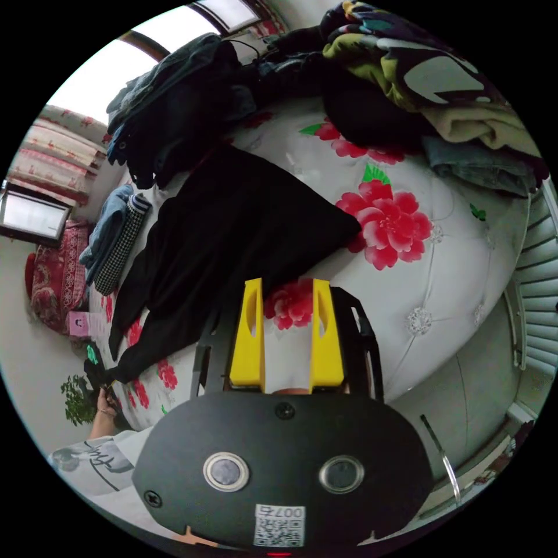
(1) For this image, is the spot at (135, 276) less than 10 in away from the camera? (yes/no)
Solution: no
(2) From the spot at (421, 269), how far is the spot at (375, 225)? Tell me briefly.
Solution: It's about 3.6 in.
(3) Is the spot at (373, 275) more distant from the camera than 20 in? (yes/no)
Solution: no
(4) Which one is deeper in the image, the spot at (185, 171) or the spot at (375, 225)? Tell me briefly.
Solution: The spot at (185, 171), it's more distant.
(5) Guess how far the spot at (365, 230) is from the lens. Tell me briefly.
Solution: That's 8.2 in.
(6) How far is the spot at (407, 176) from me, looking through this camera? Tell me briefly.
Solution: Roughly 7.3 in from the viewpoint.
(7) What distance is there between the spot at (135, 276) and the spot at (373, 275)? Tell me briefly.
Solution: About 23.3 in, straight-line.
